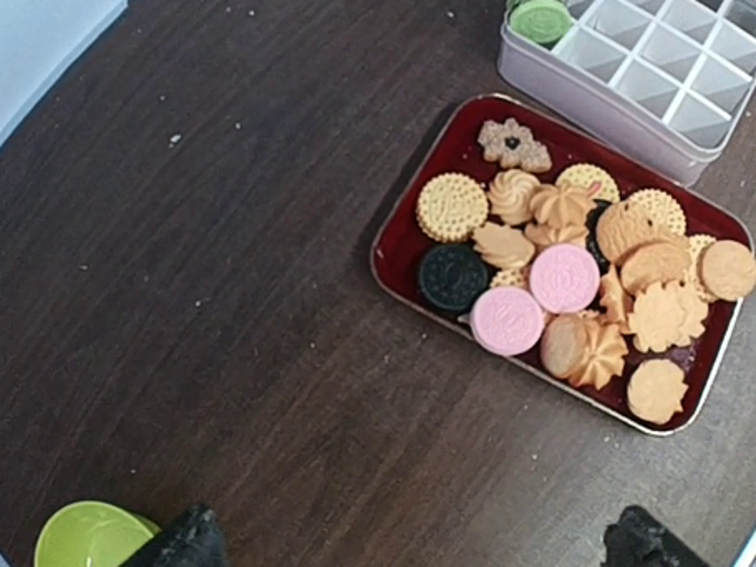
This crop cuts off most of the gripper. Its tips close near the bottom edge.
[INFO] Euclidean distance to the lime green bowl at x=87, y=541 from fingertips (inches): 13.1
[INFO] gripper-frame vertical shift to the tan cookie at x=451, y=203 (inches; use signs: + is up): -1.4
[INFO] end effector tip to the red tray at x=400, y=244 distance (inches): 11.2
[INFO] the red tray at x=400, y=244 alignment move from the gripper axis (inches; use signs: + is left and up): 0.4, -2.4
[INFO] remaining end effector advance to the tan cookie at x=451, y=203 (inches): 11.5
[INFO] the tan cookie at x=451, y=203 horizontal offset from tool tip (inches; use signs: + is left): -1.0
